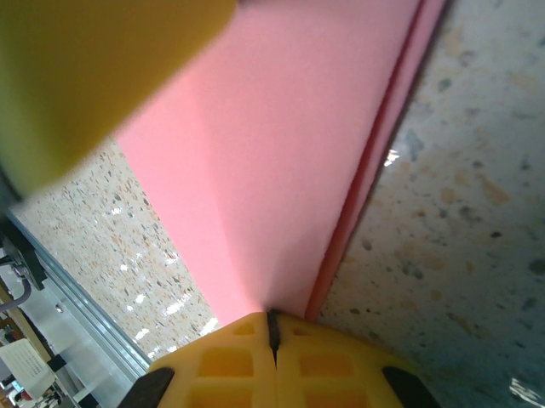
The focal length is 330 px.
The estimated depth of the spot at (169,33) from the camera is 39 mm.
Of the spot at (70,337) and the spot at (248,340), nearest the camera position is the spot at (248,340).
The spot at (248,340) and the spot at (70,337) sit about 446 mm from each other.
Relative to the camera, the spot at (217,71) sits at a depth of 64 mm.
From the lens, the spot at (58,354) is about 681 mm away.
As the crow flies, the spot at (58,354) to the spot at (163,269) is 740 mm.
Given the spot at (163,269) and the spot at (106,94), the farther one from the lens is the spot at (163,269).
